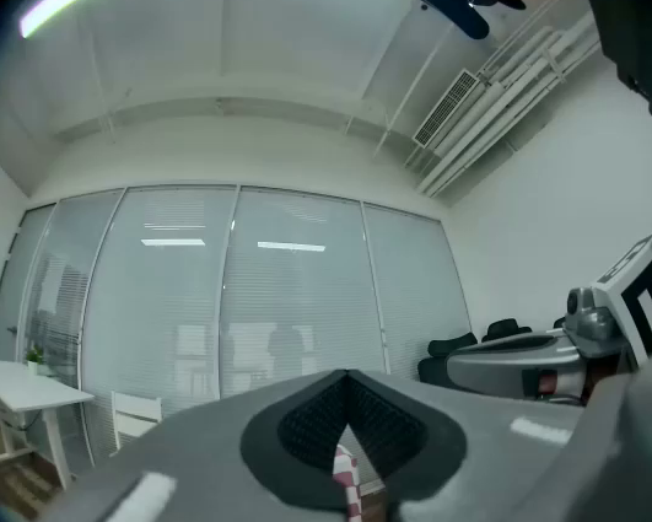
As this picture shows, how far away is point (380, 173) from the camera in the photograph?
1949 mm

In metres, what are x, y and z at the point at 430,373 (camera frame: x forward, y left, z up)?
(0.981, -0.685, -0.746)

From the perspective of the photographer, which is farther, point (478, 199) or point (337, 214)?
point (478, 199)

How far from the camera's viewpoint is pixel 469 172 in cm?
182.9

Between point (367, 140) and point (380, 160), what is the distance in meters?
0.388

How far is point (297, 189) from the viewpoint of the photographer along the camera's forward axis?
4.936 ft

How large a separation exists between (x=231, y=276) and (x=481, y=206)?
97.48 inches

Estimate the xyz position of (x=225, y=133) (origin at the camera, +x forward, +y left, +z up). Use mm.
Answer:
(1609, 1038, 1312)

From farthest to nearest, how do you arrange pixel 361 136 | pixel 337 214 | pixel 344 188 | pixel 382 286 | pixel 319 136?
pixel 361 136 → pixel 319 136 → pixel 344 188 → pixel 337 214 → pixel 382 286

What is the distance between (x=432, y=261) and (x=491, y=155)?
1495 millimetres

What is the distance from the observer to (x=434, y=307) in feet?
4.599

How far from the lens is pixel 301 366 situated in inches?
38.63

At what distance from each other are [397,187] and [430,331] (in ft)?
5.078

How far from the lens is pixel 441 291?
1496mm

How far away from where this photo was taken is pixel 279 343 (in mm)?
1010

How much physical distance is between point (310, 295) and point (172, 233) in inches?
41.19

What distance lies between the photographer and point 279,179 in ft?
4.983

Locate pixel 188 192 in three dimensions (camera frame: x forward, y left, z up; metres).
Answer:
(1.259, 1.076, 0.550)

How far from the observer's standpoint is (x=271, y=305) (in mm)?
1094

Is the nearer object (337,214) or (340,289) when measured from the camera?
(340,289)

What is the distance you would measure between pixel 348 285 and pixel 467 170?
7.182 feet

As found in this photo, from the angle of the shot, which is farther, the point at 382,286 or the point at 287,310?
the point at 382,286

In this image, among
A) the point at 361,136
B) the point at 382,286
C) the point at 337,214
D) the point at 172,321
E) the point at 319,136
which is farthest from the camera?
the point at 361,136
